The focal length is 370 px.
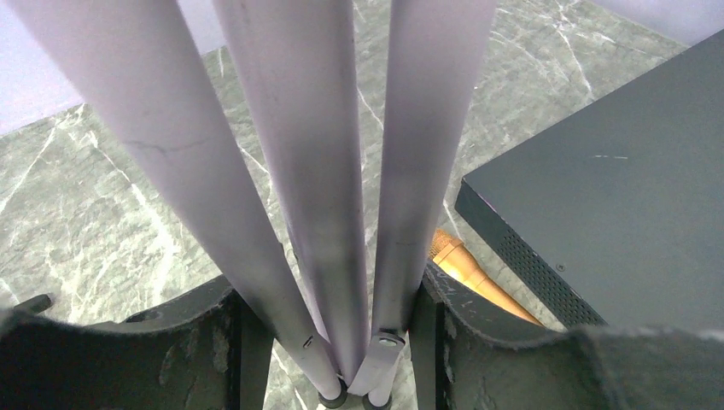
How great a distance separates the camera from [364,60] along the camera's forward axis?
473 millimetres

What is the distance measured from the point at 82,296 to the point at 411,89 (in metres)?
0.36

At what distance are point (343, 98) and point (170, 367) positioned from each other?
0.06 m

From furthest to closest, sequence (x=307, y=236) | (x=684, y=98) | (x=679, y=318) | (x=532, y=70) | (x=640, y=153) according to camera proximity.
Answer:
(x=532, y=70) → (x=684, y=98) → (x=640, y=153) → (x=679, y=318) → (x=307, y=236)

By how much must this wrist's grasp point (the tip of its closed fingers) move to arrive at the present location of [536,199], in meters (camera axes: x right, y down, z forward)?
(0.144, -0.024, 0.140)

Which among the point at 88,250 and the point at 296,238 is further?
the point at 88,250

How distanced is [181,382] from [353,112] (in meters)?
0.06

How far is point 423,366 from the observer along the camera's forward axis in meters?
0.11

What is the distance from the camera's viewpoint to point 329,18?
5.4cm

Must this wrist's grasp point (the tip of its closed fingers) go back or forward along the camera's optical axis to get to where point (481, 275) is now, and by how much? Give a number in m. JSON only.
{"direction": "forward", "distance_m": 0.114}

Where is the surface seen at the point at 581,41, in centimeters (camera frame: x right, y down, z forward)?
(28.9, -21.7, 47.7)

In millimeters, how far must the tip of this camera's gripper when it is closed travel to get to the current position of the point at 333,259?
56

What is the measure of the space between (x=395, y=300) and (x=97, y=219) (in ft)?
1.18

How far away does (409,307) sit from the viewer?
0.353 feet

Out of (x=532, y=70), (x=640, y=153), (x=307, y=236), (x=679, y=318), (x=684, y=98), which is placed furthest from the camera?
(x=532, y=70)

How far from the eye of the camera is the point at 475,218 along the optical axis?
12.36 inches

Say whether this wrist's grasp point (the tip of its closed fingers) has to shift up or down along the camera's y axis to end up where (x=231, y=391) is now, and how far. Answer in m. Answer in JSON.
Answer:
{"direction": "down", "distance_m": 0.028}

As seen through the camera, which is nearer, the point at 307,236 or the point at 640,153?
the point at 307,236

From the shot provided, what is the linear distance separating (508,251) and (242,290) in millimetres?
254

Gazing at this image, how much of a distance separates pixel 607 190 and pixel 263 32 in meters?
0.32

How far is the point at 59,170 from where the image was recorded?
0.39 metres

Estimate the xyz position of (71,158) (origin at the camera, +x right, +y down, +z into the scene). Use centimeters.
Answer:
(-31.4, -5.3, 39.4)

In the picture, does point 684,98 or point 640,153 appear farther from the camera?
point 684,98

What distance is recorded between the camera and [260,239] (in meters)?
0.08

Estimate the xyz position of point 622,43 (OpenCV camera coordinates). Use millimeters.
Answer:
(339, -212, 472)

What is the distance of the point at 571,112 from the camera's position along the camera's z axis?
405 mm

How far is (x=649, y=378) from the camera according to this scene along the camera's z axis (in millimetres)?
31
